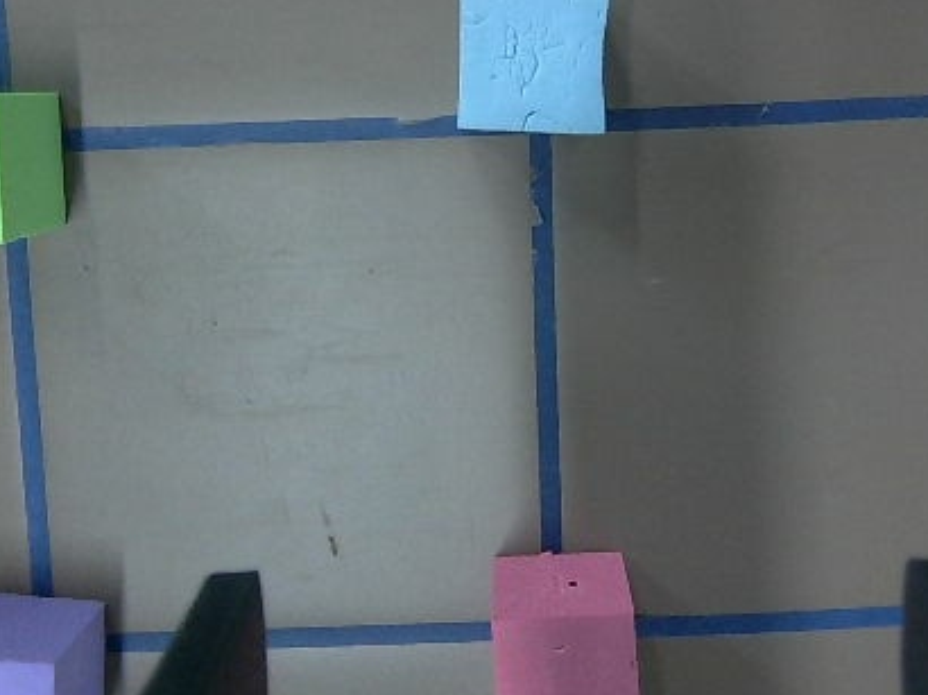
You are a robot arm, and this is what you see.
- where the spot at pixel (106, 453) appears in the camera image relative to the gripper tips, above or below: above
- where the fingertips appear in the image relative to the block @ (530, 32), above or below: below
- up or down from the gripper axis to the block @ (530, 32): up
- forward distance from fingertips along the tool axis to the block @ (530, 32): 26.0 cm
